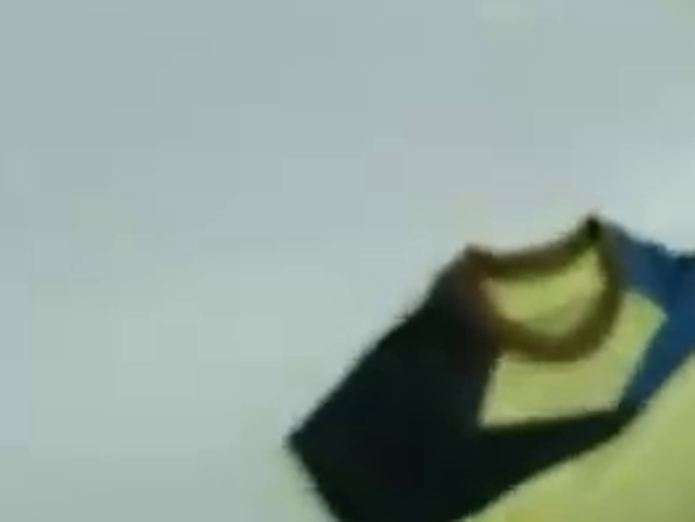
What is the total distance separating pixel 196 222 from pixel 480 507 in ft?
0.585

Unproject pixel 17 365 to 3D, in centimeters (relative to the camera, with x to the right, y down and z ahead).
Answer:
(-13.5, 3.7, 19.4)

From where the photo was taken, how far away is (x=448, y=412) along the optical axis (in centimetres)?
23.8

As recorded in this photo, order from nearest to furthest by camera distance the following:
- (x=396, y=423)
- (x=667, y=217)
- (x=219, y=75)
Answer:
1. (x=396, y=423)
2. (x=219, y=75)
3. (x=667, y=217)

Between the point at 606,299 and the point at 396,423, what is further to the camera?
the point at 606,299

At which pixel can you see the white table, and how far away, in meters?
(3, 217), 0.218 meters

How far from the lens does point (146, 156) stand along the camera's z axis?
0.257 meters

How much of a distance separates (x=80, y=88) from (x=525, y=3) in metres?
0.386

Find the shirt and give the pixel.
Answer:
[543,378]

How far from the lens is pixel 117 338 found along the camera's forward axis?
0.703ft

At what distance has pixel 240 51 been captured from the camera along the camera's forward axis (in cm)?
31.0

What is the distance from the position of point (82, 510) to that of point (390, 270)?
0.178 metres

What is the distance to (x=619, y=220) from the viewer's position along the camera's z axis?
0.358 metres

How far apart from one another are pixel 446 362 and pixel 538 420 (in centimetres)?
5.7

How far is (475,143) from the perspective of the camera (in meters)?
0.340

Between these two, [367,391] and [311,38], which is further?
[311,38]

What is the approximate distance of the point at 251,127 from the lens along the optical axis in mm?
286

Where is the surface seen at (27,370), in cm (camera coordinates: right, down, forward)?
(-13.0, 3.9, 19.5)

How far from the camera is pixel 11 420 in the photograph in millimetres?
184
